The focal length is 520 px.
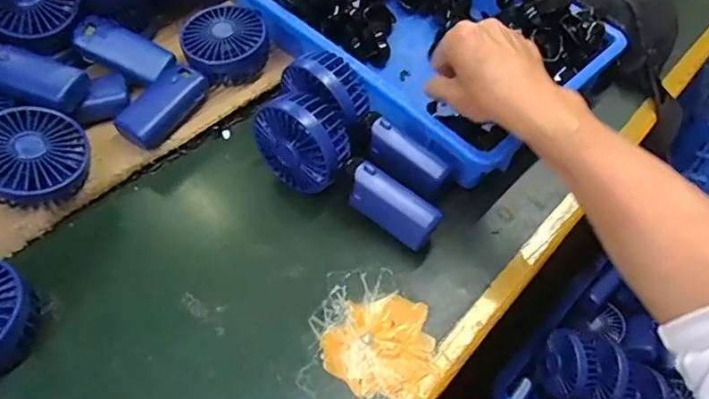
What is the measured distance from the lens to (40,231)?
0.462m

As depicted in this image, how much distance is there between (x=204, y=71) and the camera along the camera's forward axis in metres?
0.517

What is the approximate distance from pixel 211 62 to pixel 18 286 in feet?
0.861

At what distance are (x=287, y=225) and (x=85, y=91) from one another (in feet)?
0.747

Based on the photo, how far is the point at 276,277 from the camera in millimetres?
443

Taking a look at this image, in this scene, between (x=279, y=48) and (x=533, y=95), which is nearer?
(x=533, y=95)

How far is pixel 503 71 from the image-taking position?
390mm

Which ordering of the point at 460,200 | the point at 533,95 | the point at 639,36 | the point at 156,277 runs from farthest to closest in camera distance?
the point at 639,36 > the point at 460,200 > the point at 156,277 > the point at 533,95

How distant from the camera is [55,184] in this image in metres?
0.432

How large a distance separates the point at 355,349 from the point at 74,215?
28.7 centimetres

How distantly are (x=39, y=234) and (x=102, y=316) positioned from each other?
0.352 ft

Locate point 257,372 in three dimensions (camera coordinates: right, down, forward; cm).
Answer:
(-7.3, 13.0, 39.0)

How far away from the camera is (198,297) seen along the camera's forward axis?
42.9 cm

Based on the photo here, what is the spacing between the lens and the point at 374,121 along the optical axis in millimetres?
469

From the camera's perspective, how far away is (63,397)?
37.8 cm

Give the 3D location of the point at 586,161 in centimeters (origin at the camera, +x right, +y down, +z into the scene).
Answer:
(16.0, -2.7, 36.1)

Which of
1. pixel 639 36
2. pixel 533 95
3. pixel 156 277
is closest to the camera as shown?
pixel 533 95

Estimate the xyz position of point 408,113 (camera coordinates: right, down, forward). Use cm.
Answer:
(4.8, -7.6, 46.4)

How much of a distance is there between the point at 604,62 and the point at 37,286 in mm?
554

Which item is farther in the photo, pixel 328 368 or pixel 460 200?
pixel 460 200

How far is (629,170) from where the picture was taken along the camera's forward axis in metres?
0.348

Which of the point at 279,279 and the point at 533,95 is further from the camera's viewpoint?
the point at 279,279

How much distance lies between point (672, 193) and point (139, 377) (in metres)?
0.393
